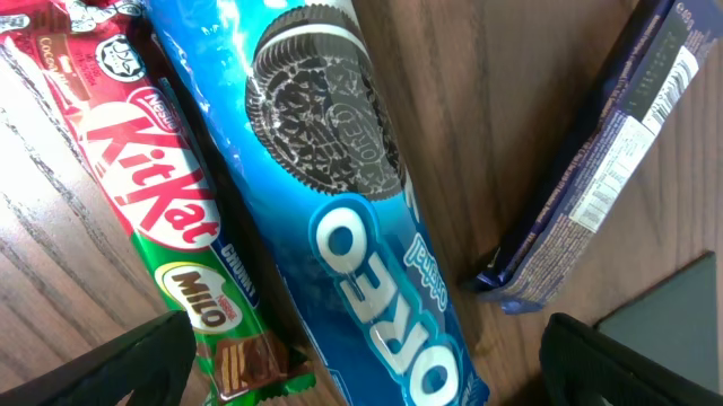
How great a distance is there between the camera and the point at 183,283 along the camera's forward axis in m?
0.100

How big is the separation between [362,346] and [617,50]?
0.467 ft

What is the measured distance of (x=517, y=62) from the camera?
133 millimetres

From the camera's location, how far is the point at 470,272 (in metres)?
0.155

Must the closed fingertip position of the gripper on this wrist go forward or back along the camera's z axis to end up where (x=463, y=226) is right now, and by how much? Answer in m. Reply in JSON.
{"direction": "forward", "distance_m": 0.052}

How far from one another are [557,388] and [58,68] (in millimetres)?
135

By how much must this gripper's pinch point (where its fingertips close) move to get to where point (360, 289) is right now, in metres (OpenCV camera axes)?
(0.000, -0.012, -0.001)

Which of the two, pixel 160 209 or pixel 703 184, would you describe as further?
pixel 703 184

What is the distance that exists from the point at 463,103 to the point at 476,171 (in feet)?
0.088

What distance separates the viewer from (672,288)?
0.197 m

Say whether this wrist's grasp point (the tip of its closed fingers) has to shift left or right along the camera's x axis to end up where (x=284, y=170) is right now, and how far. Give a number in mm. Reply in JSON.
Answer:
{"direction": "left", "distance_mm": 17}

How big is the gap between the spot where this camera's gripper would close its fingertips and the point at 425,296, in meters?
0.024

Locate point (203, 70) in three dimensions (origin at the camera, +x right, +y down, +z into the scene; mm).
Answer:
(-34, -28, 77)

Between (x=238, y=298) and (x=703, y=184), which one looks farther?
(x=703, y=184)

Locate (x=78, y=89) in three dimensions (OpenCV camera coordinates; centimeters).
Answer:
(-6.3, -2.5, 8.0)

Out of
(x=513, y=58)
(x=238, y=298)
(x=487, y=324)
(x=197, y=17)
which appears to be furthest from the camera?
(x=487, y=324)

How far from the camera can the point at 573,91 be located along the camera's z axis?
14.3cm

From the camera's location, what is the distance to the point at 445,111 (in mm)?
131

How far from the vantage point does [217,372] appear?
113 millimetres

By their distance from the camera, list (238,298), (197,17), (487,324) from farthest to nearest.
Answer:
(487,324) → (238,298) → (197,17)

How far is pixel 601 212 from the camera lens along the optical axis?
13.8 centimetres

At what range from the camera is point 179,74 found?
0.083 metres

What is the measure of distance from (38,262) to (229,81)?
88mm

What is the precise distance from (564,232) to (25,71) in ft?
0.536

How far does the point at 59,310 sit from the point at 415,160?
12.6 centimetres

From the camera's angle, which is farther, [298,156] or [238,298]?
[238,298]

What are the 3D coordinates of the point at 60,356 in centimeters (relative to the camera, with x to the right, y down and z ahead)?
(-9.9, 5.0, 11.8)
